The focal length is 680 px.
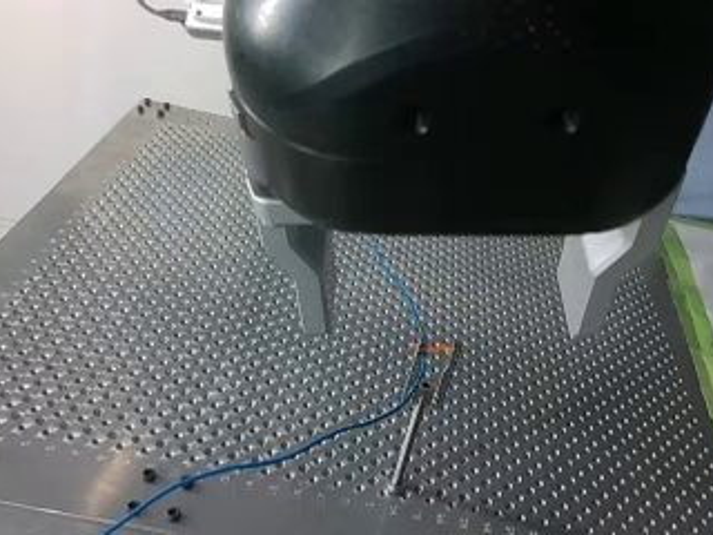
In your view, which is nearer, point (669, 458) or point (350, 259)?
point (669, 458)

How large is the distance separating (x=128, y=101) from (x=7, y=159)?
377 mm

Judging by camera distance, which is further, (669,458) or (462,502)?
(669,458)

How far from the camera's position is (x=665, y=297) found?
874mm

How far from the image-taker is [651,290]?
883 mm

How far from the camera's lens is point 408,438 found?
20.95 inches

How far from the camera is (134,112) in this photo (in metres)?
1.056

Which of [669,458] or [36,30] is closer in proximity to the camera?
[669,458]

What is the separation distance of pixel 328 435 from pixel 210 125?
0.621 m

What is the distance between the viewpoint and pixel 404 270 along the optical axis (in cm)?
83.2

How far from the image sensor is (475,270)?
33.73 inches

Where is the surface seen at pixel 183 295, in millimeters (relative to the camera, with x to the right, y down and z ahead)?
(-183, 30, 733)

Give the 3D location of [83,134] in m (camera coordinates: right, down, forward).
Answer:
(-0.644, -0.313, 1.666)

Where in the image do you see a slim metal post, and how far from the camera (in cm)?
(411, 426), 52.8 cm

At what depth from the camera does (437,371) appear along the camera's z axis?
2.272ft

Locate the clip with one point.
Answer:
(433, 355)

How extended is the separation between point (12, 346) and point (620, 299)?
2.258ft

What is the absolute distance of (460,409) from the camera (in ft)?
2.154

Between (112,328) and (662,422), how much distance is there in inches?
22.19
